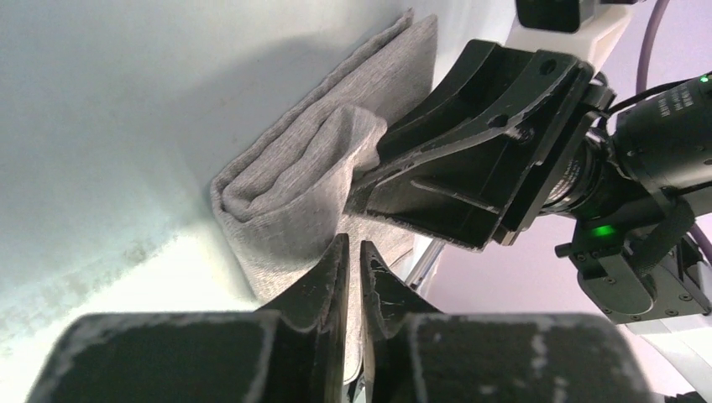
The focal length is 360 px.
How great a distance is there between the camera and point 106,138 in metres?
0.085

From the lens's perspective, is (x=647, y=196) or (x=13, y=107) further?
(x=647, y=196)

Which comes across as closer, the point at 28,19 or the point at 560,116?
the point at 28,19

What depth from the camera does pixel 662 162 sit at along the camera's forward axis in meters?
0.196

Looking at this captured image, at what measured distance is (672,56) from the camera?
0.461 meters

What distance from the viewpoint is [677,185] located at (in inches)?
7.97

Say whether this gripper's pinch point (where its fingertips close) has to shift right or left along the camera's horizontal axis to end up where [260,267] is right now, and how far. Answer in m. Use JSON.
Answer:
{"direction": "left", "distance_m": 0.036}

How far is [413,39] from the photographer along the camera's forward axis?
0.600 feet

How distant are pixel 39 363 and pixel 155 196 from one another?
51mm

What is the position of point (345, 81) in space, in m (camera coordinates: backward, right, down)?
(-0.162, -0.006, -0.055)

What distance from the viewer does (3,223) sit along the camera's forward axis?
0.074 meters

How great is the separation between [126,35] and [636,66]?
609 mm

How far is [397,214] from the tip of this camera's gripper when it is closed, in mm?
34

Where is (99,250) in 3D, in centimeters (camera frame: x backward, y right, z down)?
(-9.5, -6.9, 1.3)

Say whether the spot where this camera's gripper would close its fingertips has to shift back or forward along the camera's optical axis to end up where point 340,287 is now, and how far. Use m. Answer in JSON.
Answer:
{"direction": "back", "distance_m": 0.053}

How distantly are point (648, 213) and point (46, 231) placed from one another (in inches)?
11.46

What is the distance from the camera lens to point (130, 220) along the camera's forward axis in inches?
3.91

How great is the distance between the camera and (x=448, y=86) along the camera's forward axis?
19.3cm

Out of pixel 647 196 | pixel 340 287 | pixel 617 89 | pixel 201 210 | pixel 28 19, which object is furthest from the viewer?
pixel 617 89

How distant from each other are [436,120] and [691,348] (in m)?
0.253

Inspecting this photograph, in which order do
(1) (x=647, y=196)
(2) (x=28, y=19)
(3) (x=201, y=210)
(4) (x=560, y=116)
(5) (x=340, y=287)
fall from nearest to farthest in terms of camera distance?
(2) (x=28, y=19)
(5) (x=340, y=287)
(3) (x=201, y=210)
(4) (x=560, y=116)
(1) (x=647, y=196)

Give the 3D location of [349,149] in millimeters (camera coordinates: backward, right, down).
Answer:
(-142, -3, -21)

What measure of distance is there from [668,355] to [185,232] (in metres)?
0.340

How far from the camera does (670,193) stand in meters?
0.209

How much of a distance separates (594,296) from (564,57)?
17.5cm

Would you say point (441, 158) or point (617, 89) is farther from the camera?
point (617, 89)

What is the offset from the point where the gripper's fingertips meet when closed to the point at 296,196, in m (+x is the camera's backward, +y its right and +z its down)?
(0.021, -0.020, -0.020)
